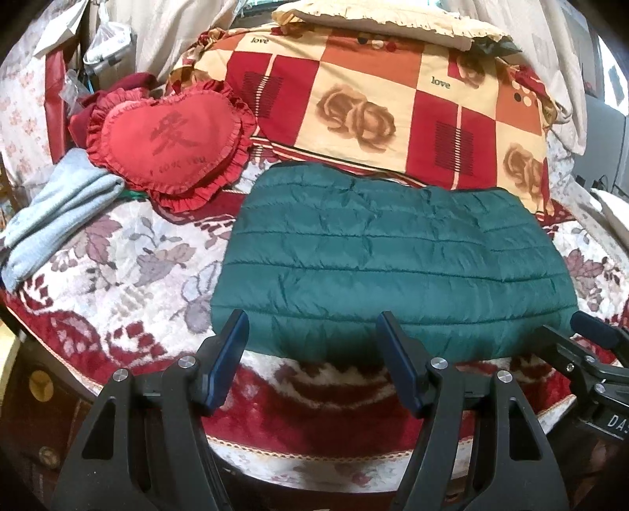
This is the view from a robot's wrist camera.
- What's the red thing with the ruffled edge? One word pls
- Cushion
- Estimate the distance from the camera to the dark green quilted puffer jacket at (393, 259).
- 20.7cm
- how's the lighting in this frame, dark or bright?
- Bright and fairly even
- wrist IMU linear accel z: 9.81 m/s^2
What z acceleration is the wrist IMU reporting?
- The wrist IMU reports 9.81 m/s^2 on z.
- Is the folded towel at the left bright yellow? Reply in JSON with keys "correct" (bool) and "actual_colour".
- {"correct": false, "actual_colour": "light blue-grey"}
